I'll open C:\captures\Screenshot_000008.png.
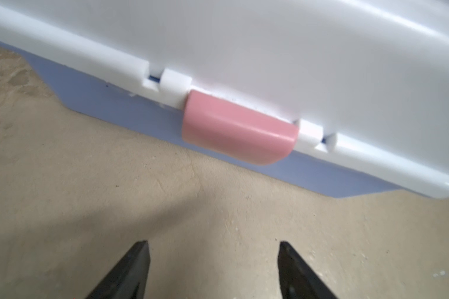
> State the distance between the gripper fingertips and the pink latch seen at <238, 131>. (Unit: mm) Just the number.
57
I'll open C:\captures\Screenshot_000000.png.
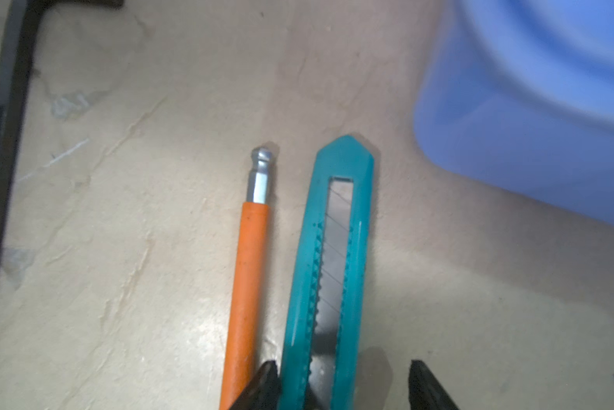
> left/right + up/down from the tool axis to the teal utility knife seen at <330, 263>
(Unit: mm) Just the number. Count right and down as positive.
-4, -29
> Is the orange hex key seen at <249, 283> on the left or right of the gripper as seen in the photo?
left
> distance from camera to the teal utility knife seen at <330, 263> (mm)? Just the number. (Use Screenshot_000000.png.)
105
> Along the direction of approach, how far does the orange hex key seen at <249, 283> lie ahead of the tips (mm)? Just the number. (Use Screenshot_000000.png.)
21
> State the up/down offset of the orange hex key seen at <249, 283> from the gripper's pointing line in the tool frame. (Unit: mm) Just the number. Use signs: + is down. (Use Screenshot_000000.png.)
-24
